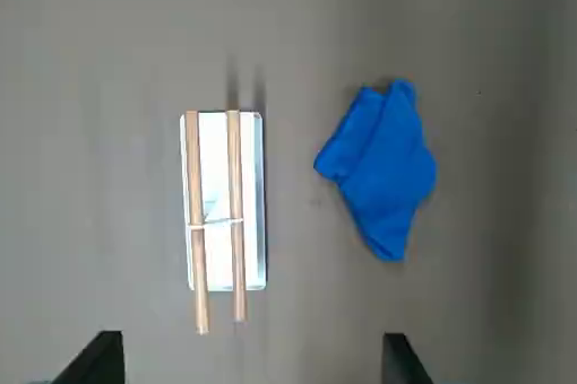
What's the horizontal offset of the blue rag from the tool tip in this view? A rough figure will do. -> 127 mm right
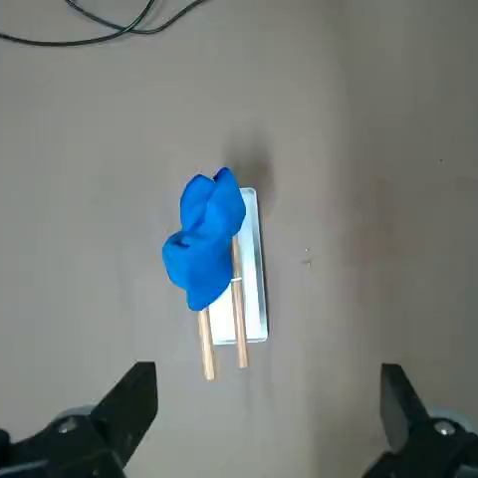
What's the horizontal offset of the blue rag from the tool tip in this view? A rough figure will do. -> 101 mm left
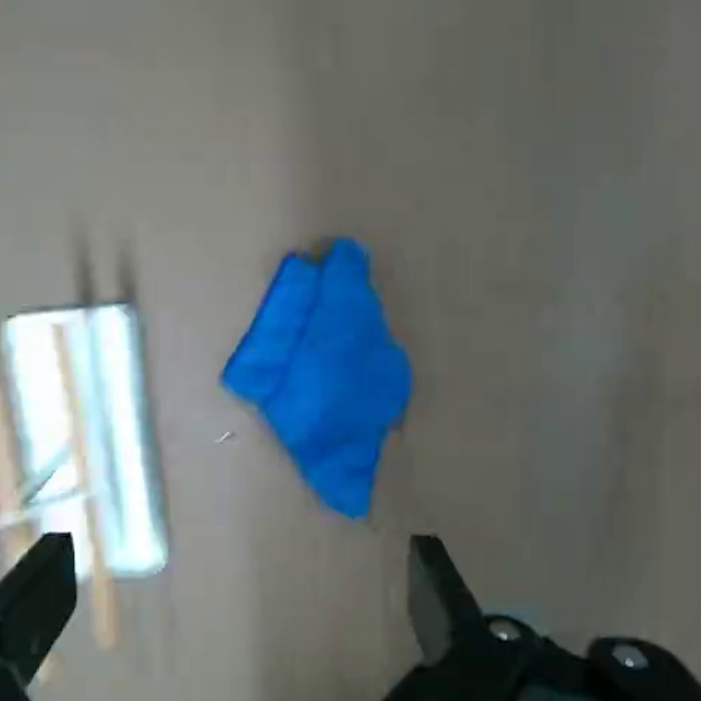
What's the horizontal offset of the blue rag from the tool tip in this view? A rough figure will do. -> 38 mm right
